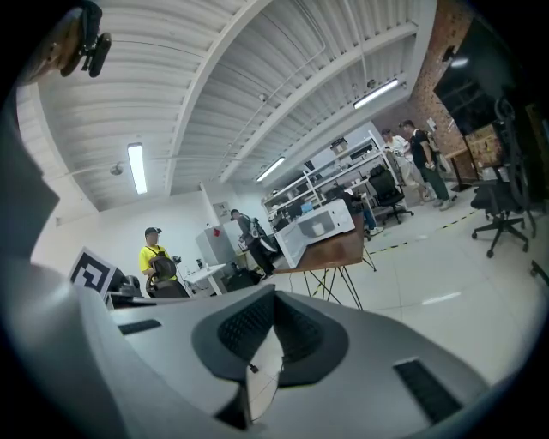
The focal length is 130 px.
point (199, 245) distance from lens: 2.61 m.
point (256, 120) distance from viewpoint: 2.07 m.
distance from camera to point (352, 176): 3.95 m.
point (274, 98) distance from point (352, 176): 3.55 m.
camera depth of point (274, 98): 1.71 m.
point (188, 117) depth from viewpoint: 1.21 m.
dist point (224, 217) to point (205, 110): 2.38 m.
